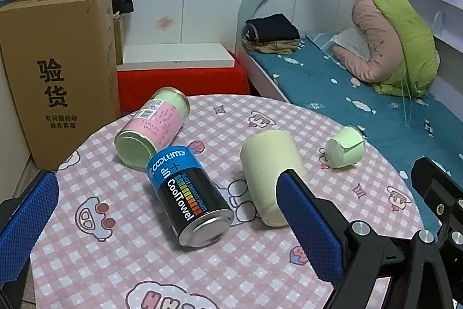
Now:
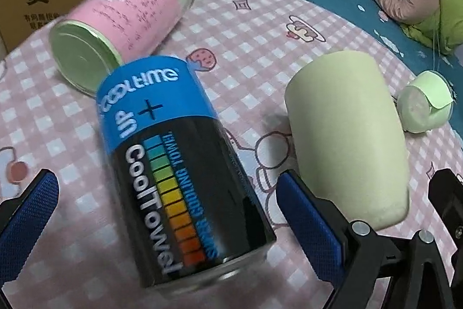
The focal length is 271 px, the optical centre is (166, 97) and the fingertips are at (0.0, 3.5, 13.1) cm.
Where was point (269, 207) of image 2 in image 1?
[237, 213]
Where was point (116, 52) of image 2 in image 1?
[154, 145]
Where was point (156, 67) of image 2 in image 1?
[174, 150]
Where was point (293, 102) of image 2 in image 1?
[242, 161]
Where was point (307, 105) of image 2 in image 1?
[248, 164]
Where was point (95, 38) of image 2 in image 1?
[144, 139]
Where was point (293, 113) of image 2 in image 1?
[244, 169]
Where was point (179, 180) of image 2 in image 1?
[189, 188]
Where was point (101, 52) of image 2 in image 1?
[146, 146]
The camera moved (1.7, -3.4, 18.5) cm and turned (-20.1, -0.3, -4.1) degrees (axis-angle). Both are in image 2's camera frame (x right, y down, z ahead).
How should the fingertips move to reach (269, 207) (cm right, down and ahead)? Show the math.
In image 1: (237, 213)
Lens distortion: too large to triangulate
Depth by eye ~ 15.7 cm
Right of the camera ~ 6.7 cm
Down from the camera ~ 7.2 cm
Offset = (right, down, depth) - fingertips = (6.7, 7.2, 15.7) - (0.0, 3.5, 13.1) = (6.7, 3.7, 2.6) cm
If I closed now, would that point be between the fingertips? no
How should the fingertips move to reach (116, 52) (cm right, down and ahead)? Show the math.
In image 1: (154, 145)
Lens distortion: small
Corrected for the turn = (154, 145) rotated by (20.1, 0.3, 4.1) degrees = (155, 48)
Disparity in x = 155 - 116 = 39 px
Pixels from centre = 155 - 166 = -11 px
Depth = (focal length * move right - pixels from centre * move ahead) / disparity = (271 * 1.7 - (-11) * 18.5) / 39 = (460.7 - (-203.5)) / 39 = 664.2 / 39 = 17.0 cm
Right of the camera = (x - centre x) * depth / focal length = (116 - 166) * 17.0 / 271 = -3.1 cm
Down from the camera = (y - centre y) * depth / focal length = (52 - 97) * 17.0 / 271 = -2.8 cm
Offset = (right, down, depth) - fingertips = (-3.1, -2.8, 17.0) - (0.0, 3.5, 13.1) = (-3.1, -6.3, 3.9) cm
If I closed now, would that point be between the fingertips? no
